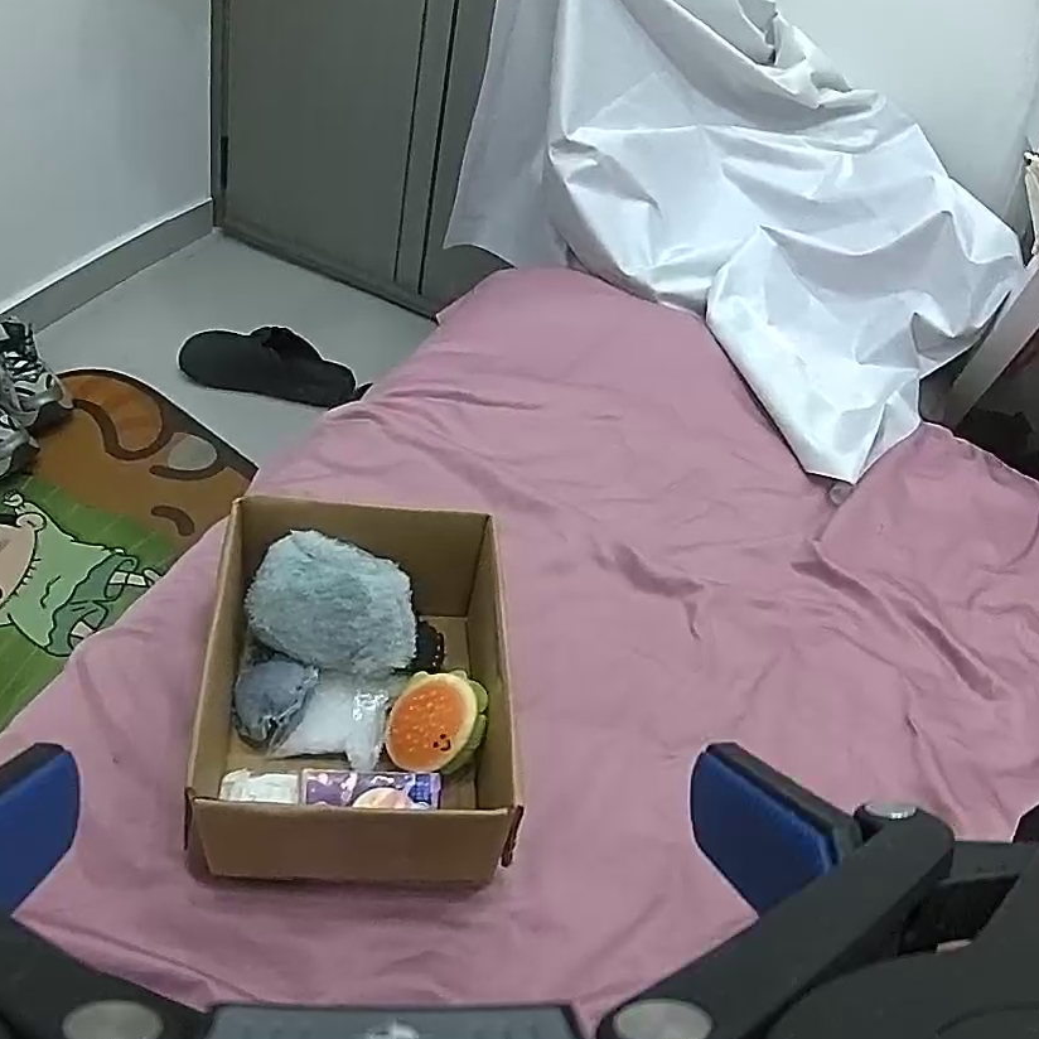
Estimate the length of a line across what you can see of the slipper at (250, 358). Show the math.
Actual span ≈ 28.9 cm
Edges: (182, 346), (356, 377)
Span in pixels = √((356 - 182)² + (377 - 346)²) = 177 px
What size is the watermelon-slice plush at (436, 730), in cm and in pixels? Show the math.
Actual span ≈ 5.3 cm
Edges: (436, 672), (436, 772)
Span in pixels = 772 - 672 = 100 px
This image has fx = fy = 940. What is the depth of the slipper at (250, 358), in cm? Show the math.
Distance = focal length · actual span / span in pixels = 940 · 28.9 / 177 = 153.5 cm
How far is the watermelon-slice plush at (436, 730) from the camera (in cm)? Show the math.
Distance = focal length · actual span / span in pixels = 940 · 5.3 / 100 = 49.8 cm
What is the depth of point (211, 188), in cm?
181.0
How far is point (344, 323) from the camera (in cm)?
165.6
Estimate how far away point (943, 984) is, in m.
0.06
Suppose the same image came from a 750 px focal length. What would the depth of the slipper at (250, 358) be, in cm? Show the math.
Distance = focal length · actual span / span in pixels = 750 · 28.9 / 177 = 122.5 cm
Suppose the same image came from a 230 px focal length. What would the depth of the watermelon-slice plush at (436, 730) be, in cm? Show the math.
Distance = focal length · actual span / span in pixels = 230 · 5.3 / 100 = 12.2 cm
